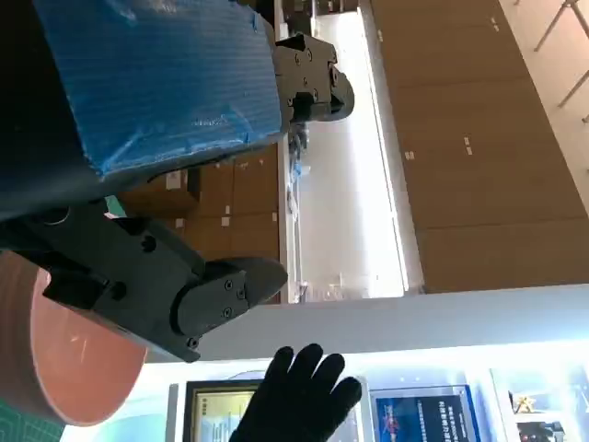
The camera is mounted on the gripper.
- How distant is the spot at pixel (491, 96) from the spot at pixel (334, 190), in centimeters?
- 99.6 cm
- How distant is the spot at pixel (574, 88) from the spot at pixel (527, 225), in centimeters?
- 131.9 cm
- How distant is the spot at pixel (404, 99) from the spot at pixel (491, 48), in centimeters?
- 64.1 cm
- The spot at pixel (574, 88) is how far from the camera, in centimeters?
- 228.9 cm
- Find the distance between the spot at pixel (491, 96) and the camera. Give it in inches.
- 76.6 in
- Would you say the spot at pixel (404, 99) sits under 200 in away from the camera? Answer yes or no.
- yes
